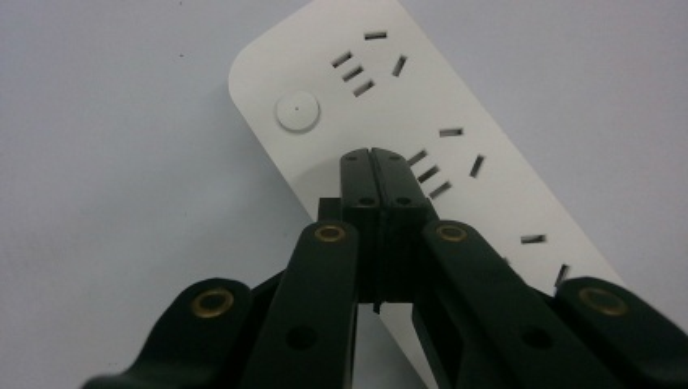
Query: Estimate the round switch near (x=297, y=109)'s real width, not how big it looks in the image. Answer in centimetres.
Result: I'd say 1.4 centimetres.
